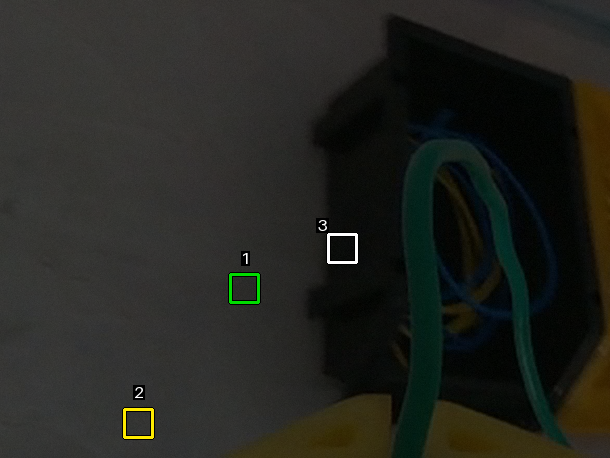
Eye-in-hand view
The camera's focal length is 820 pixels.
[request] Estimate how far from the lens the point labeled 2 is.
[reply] About 349 millimeters
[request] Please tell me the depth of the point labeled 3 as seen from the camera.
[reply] About 392 millimeters
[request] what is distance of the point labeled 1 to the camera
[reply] About 388 millimeters
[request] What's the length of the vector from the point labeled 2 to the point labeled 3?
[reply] About 117 millimeters
